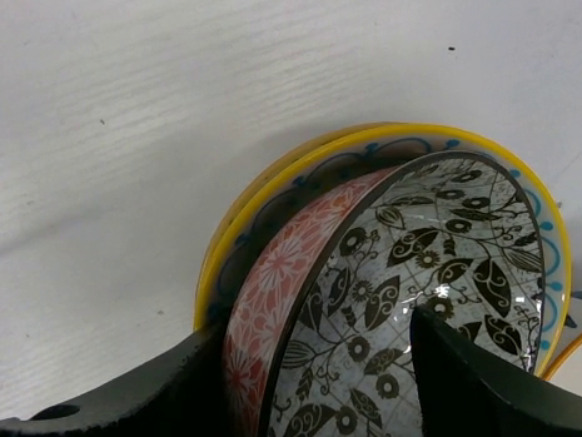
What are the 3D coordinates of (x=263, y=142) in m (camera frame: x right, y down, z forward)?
(-0.010, -0.029, 0.195)

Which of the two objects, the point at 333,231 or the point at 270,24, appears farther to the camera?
the point at 270,24

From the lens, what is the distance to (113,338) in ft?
0.67

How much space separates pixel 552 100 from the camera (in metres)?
0.21

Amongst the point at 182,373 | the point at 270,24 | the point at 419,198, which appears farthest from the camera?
the point at 270,24

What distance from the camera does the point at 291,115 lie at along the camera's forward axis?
0.20 metres

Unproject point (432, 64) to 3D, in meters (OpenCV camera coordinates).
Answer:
(0.057, -0.062, 0.198)

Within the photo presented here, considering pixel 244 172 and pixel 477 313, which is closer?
pixel 477 313

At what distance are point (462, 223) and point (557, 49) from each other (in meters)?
0.10

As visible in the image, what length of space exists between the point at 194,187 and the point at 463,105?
0.12 metres

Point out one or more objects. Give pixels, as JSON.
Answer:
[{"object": "yellow-rimmed bowl", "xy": [297, 165]}]

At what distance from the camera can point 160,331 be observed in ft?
0.68

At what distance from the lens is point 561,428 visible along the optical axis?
0.185ft

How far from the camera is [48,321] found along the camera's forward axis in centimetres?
19.8

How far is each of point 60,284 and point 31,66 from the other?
0.261 ft

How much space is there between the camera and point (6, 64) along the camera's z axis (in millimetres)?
177

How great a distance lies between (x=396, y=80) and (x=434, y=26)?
26mm

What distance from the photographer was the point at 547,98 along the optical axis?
0.21 metres
